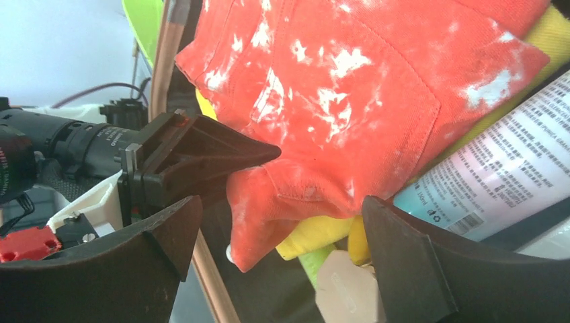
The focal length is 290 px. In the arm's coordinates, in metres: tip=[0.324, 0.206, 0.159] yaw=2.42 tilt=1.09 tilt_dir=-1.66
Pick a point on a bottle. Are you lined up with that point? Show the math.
Bottle: pixel (501, 180)
Going straight down, the gripper lands at: (355, 188)
Error right in the image ≈ 0.081 m
Error up in the image ≈ 0.013 m
Image right, in the arm's axes = (cos(yaw), sin(yaw)) = (cos(2.42), sin(2.42)) = (-0.751, 0.661)
Image up, in the arm's axes = (-sin(yaw), cos(yaw)) = (-0.661, -0.751)
Move = error right × image right + error up × image up = 0.081 × (-0.751, 0.661) + 0.013 × (-0.661, -0.751) = (-0.069, 0.044) m
Target = tip + move = (0.324, 0.206) + (-0.069, 0.044) = (0.255, 0.250) m
Length of the move = √((-0.069)² + 0.044²) = 0.082 m
Lined up (within 0.02 m)? 0.082 ≥ 0.02, so no
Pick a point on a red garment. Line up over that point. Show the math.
Red garment: pixel (355, 81)
Going straight down, the gripper lands at: (355, 188)
Error right in the image ≈ -0.003 m
Error up in the image ≈ 0.070 m
Image right, in the arm's axes = (cos(yaw), sin(yaw)) = (cos(2.42), sin(2.42)) = (-0.751, 0.661)
Image up, in the arm's axes = (-sin(yaw), cos(yaw)) = (-0.661, -0.751)
Move = error right × image right + error up × image up = -0.003 × (-0.751, 0.661) + 0.070 × (-0.661, -0.751) = (-0.044, -0.055) m
Target = tip + move = (0.324, 0.206) + (-0.044, -0.055) = (0.280, 0.151) m
Length of the move = √((-0.044)² + (-0.055)²) = 0.070 m
Lined up to begin with (within 0.02 m)? 0.070 ≥ 0.02, so no
